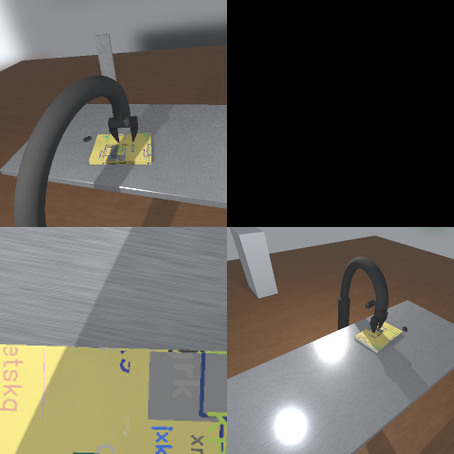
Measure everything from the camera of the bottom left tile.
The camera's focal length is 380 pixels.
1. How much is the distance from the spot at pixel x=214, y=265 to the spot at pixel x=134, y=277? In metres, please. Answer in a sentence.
A straight line from the spot at pixel x=214, y=265 to the spot at pixel x=134, y=277 would be 0.037 m long.
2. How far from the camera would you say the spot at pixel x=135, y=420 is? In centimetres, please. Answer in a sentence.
Relative to the camera, the spot at pixel x=135, y=420 sits at a depth of 15.3 cm.
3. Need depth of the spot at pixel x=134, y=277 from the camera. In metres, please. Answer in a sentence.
The distance from the camera to the spot at pixel x=134, y=277 is 0.178 m.
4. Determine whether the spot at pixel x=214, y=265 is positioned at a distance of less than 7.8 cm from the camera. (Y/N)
N
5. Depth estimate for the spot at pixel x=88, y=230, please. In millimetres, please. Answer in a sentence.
Seen from the camera, the spot at pixel x=88, y=230 lies at a depth of 181 mm.
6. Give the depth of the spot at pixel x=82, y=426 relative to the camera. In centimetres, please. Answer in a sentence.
The distance between the lens and the spot at pixel x=82, y=426 is 15.5 cm.
